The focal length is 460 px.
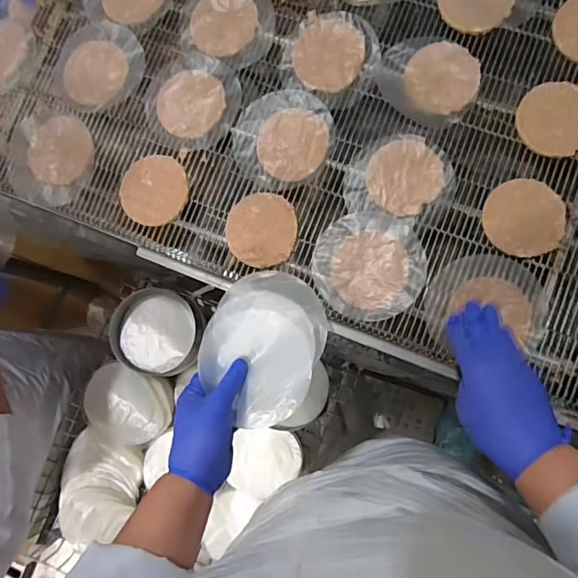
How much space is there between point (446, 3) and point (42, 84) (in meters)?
0.52

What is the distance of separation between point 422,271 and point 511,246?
100 mm

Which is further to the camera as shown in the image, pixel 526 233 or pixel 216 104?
pixel 216 104

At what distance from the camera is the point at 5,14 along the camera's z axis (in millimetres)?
684

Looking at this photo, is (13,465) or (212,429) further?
(13,465)

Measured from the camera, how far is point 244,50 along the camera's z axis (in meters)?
0.58

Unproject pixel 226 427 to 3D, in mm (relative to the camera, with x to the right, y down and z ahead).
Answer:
(-63, 138, 459)

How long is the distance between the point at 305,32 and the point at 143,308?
1.656 ft

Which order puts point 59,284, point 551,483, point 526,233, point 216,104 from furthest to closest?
point 59,284, point 216,104, point 526,233, point 551,483

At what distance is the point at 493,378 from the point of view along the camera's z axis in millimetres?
427

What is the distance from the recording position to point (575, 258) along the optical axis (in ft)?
1.65

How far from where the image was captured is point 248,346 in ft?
1.61

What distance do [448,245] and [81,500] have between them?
2.402 feet

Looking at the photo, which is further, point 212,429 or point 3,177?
point 3,177

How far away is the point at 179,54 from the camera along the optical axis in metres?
0.58

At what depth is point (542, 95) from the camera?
52.7 cm

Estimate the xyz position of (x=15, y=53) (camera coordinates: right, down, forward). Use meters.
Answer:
(-0.365, -0.313, 0.614)

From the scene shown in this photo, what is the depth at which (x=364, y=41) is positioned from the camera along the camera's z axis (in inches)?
22.03

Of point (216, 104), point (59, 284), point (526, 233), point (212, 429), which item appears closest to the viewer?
point (212, 429)

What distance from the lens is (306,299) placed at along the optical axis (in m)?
0.48

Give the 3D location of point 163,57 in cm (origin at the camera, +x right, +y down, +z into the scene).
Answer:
(-15.9, -29.4, 58.5)

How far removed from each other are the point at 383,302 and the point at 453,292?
7.7 cm
